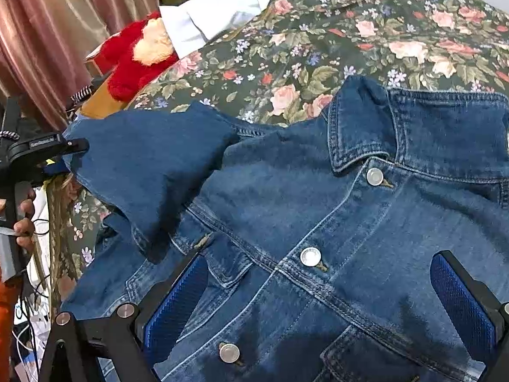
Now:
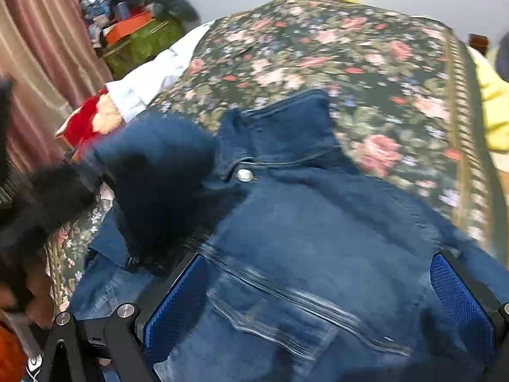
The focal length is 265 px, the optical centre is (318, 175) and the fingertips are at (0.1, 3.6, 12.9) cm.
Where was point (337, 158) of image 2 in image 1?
out of view
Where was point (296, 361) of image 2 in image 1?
out of view
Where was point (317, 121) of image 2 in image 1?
[497, 138]
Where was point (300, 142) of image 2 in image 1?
[468, 156]
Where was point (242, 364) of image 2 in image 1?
out of view
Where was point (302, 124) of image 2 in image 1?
[476, 134]
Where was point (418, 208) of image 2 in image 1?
out of view
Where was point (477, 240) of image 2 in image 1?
out of view
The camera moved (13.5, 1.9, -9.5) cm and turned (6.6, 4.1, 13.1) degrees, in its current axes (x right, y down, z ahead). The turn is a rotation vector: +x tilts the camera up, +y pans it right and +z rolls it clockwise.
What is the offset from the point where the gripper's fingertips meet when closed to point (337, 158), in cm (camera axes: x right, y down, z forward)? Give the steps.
Same point in image 1: out of view, so can't triangulate
Estimated depth ≈ 29.3 cm
Right of the camera = (x − centre x) × depth ÷ focal length = (337 − 318) × 29.3 ÷ 265 = 2.1 cm
Down from the camera = (y − centre y) × depth ÷ focal length = (158 − 175) × 29.3 ÷ 265 = -1.9 cm
From the fingertips = (right, down, depth) − fingertips = (2.1, -1.9, 29.3) − (0.1, 3.6, 12.9) = (2.0, -5.5, 16.4) cm
Between the fingers? no
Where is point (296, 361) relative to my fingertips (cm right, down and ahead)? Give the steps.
Same point in image 1: out of view, so can't triangulate
Estimated depth ≈ 16.4 cm
Right of the camera ≈ -1.7 cm
Down from the camera ≈ 14.0 cm
From the fingertips = (right, down, depth) − fingertips = (-1.7, 14.0, 16.4) − (0.1, 3.6, 12.9) = (-1.8, 10.4, 3.5) cm
Between the fingers? no
